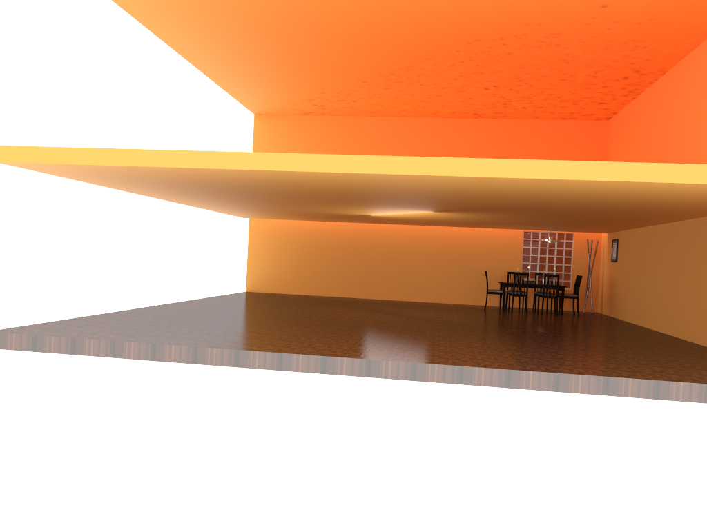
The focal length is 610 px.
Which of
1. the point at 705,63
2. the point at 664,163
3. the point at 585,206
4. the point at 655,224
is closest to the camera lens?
the point at 664,163

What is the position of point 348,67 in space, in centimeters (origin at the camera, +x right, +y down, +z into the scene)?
(-9, -339, 1054)

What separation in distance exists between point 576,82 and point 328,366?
25.3 ft

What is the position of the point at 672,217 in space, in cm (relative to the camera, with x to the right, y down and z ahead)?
(447, -66, 857)

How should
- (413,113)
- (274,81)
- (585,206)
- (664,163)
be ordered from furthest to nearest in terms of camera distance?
(413,113)
(274,81)
(585,206)
(664,163)

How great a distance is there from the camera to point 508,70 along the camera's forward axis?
10.3 meters

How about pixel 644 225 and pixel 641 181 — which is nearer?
pixel 641 181

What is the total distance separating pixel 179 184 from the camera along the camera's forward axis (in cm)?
744

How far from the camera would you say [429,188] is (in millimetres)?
6528

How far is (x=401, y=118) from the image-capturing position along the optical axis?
1398cm

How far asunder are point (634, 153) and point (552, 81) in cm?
220

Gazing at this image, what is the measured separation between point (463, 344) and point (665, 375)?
2.13m

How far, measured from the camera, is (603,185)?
5696 mm

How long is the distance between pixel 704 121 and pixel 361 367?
6.20 m

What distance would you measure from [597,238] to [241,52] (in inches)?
333

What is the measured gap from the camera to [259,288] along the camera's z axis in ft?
47.4

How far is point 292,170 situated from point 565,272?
9451mm

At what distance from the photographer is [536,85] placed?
433 inches

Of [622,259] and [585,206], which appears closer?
[585,206]

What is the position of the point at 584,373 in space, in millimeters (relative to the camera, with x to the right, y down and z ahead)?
(2062, 971, 5466)

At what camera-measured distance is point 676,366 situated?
20.1 ft

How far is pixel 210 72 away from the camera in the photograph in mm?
11239

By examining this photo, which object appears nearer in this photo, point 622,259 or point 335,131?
point 622,259
